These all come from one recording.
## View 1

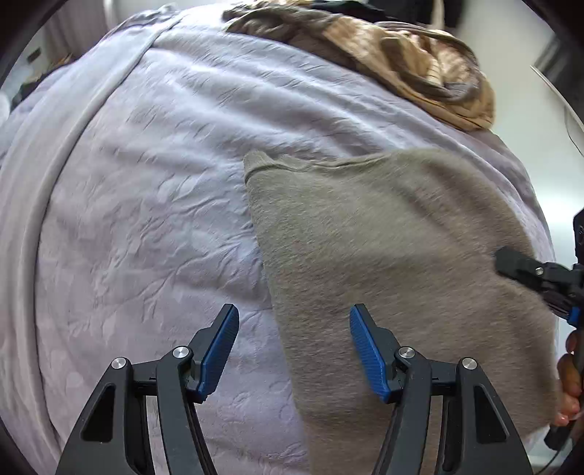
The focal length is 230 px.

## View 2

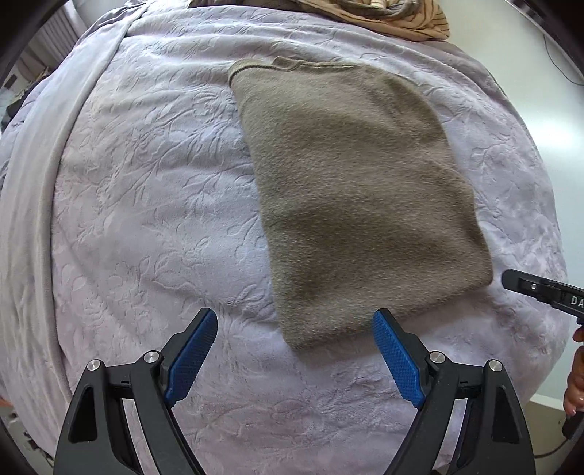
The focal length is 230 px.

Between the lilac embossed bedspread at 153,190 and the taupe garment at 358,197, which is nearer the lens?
the taupe garment
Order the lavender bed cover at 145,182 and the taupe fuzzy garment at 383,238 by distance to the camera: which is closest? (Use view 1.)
the taupe fuzzy garment
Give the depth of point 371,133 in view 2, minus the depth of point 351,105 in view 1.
-62 mm
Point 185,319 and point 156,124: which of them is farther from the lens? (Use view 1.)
point 156,124
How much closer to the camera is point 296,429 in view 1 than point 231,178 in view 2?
70 mm
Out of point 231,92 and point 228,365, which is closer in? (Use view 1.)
point 228,365
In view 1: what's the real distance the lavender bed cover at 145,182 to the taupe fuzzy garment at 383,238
about 250 mm
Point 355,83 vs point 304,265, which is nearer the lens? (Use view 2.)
point 304,265
